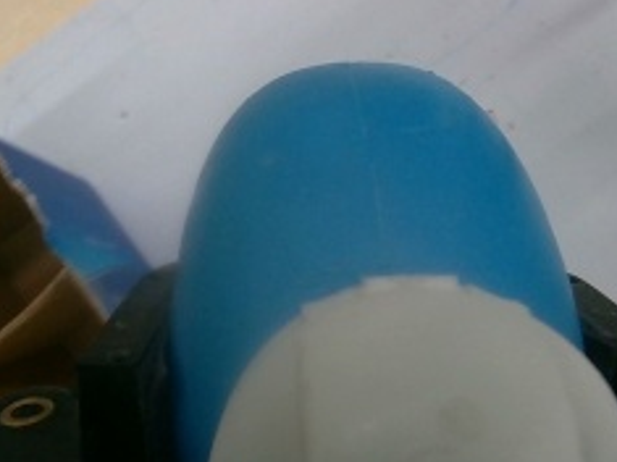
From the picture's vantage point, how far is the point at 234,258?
7.6 centimetres

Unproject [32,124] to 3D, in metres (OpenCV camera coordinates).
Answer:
(-0.225, -0.086, 0.466)

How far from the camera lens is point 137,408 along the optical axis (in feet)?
0.233

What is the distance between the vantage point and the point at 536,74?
0.462 m

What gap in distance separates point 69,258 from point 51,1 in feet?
0.950

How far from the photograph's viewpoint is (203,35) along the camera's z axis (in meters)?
0.469

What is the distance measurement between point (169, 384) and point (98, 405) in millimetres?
12

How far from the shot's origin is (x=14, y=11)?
48.0cm

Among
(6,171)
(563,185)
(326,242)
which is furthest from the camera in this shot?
(563,185)

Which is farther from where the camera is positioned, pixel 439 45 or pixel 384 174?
pixel 439 45

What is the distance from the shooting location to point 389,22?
1.533ft

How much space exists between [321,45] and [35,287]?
30.1 cm

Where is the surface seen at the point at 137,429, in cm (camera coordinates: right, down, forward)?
(-2.2, 2.6, 7.2)

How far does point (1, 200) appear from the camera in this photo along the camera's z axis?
0.397 metres

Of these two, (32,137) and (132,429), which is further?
(32,137)

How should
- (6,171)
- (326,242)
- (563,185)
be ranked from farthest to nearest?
(563,185) → (6,171) → (326,242)

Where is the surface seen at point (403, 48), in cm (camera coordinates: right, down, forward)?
(7.5, -14.5, 46.6)

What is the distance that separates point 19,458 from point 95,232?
33.6cm

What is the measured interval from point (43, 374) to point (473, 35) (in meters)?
0.416

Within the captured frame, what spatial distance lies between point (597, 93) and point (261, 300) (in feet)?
1.543

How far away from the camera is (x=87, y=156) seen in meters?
0.463

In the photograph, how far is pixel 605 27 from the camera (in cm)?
46.4
